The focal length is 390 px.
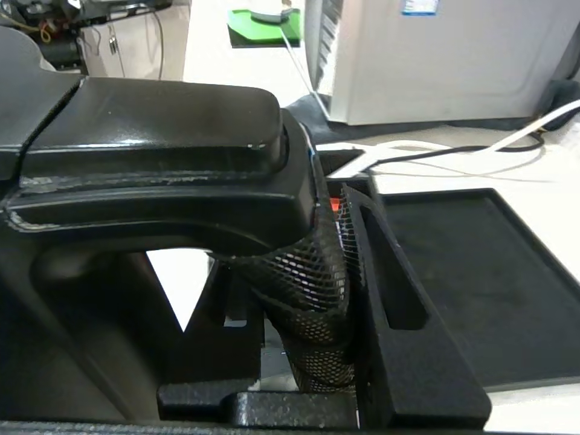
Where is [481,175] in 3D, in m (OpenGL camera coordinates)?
(0.253, 0.056, -0.525)

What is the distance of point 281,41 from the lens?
95.4 cm

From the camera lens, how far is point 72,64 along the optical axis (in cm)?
126.6

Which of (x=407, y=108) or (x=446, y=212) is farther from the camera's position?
(x=407, y=108)

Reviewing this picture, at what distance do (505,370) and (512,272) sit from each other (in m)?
0.115

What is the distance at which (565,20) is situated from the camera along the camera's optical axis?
55.6 cm

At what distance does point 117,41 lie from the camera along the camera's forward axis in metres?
1.408

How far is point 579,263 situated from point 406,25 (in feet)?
1.137

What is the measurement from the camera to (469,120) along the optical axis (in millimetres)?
628

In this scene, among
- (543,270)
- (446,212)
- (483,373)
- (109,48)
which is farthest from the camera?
(109,48)

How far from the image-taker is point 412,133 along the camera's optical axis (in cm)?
60.2

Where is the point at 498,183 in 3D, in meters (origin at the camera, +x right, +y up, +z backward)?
(0.275, 0.044, -0.524)

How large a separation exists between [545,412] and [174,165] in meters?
0.351

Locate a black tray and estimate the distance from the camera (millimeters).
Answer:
[488, 272], 400 millimeters

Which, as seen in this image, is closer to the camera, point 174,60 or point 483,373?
point 483,373

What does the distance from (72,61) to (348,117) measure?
1.129 metres

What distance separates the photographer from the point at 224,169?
0.064 meters

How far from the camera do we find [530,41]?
22.15 inches
